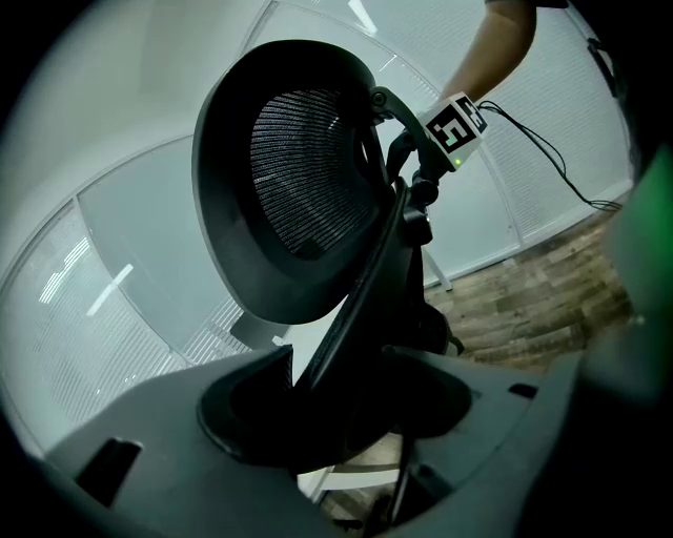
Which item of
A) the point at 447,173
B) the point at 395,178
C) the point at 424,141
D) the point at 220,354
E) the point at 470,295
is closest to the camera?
the point at 424,141

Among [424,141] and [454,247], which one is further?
[454,247]

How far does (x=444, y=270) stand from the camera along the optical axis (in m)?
1.124

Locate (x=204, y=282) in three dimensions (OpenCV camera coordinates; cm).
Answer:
(-66.6, 6.7, 66.1)

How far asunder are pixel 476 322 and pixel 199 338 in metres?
1.517

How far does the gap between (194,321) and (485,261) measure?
1.811 m

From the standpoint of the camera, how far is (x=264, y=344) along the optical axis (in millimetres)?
724

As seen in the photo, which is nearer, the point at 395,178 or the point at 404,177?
the point at 395,178

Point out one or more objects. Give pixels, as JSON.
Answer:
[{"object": "mesh backrest", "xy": [306, 169]}]

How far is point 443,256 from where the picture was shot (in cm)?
105.6

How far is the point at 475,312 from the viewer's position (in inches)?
31.94

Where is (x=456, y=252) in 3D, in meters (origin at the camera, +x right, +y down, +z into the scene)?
(0.868, -0.117, 0.988)

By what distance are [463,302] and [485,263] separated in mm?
343

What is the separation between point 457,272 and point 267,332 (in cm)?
138.2

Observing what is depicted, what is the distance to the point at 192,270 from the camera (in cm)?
63.8

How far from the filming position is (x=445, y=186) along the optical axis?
0.761 meters

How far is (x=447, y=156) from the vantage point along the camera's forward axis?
0.173 metres

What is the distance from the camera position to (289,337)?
2.682 ft
